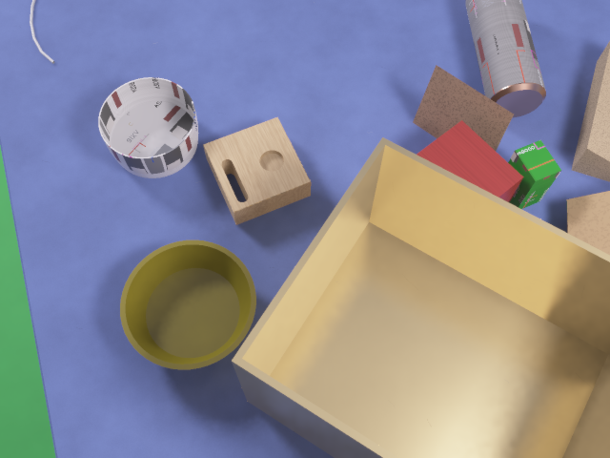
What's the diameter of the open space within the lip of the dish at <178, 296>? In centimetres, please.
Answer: 10 centimeters.
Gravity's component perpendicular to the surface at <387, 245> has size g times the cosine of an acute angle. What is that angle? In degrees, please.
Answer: 0 deg.
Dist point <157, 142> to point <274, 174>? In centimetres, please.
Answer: 12 centimeters.
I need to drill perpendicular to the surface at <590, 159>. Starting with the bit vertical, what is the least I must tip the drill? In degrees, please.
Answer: 90 deg.
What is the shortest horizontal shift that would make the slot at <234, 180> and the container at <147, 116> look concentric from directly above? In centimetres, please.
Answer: 10 centimeters.
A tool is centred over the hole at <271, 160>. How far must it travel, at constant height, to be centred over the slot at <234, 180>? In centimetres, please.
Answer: 4 centimeters.
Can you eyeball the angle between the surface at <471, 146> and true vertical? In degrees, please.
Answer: 90 deg.
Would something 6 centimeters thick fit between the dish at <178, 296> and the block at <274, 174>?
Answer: No.
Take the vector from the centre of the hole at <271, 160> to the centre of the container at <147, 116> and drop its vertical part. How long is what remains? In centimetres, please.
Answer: 12 centimeters.
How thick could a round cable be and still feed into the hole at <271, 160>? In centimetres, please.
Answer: 2 centimeters.
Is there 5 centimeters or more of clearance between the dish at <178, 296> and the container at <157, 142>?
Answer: Yes.
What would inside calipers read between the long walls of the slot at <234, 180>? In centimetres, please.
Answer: 1 centimeter.
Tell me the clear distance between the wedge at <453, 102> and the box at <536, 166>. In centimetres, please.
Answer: 2 centimeters.
